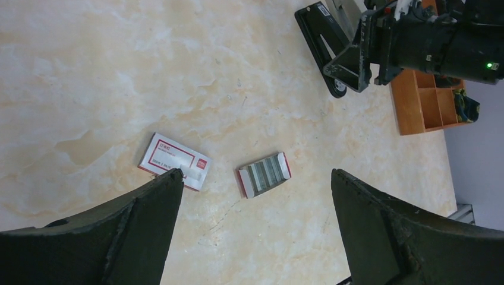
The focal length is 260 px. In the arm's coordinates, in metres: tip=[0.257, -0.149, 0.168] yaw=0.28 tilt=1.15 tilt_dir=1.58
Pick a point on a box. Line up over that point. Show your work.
Box: at (169, 155)
Spot straight below the gripper: (181, 184)
Offset right in the image ≈ -0.019 m
Offset up in the image ≈ 0.028 m
Image right, in the arm's axes = (cos(yaw), sin(yaw)) = (cos(0.28), sin(0.28)) = (0.961, 0.276)
Image up, in the arm's axes = (-sin(yaw), cos(yaw)) = (-0.276, 0.961)
Move = offset right × image right + offset up × image up = -0.019 × (0.961, 0.276) + 0.028 × (-0.276, 0.961) = (-0.026, 0.022) m
Target = tip + move = (0.257, -0.149) + (-0.026, 0.022) = (0.231, -0.127) m
Distance to move = √((-0.026)² + 0.022²) = 0.034 m
Lined up before the move (within 0.02 m)? 0.034 ≥ 0.02, so no
